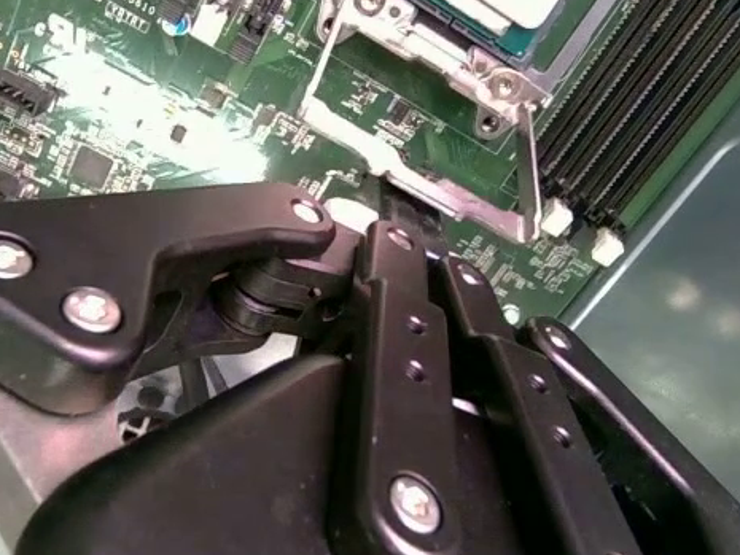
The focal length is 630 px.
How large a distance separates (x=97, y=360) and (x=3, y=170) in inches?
6.21

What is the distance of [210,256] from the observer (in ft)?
0.309

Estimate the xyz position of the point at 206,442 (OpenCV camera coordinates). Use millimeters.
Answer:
(-17, 17, 67)

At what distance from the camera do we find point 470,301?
0.118m

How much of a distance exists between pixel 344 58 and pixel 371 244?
0.289 feet

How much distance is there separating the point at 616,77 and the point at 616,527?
15.1 cm

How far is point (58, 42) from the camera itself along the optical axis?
174 millimetres

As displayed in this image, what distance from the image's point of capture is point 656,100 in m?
0.190

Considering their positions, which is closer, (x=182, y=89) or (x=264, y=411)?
(x=264, y=411)

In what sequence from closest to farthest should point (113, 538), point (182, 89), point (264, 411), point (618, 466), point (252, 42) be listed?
point (113, 538) < point (264, 411) < point (618, 466) < point (252, 42) < point (182, 89)

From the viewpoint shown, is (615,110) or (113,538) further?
(615,110)

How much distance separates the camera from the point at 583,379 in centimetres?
11.2

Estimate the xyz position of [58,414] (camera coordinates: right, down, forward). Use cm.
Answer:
(-3.4, 1.5, 6.9)

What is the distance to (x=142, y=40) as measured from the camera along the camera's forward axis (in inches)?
6.92

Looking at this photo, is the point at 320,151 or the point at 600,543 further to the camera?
the point at 320,151

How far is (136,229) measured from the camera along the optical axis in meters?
0.085

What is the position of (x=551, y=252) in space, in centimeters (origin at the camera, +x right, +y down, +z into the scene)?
(6.1, -0.9, 21.6)

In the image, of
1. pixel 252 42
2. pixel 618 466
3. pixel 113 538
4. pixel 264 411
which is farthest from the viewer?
pixel 252 42

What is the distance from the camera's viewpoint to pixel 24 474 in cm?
6.2

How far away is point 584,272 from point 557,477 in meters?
0.154

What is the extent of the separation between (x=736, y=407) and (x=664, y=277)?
0.051 m

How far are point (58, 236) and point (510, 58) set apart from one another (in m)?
0.143

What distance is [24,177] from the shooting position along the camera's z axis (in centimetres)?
19.2
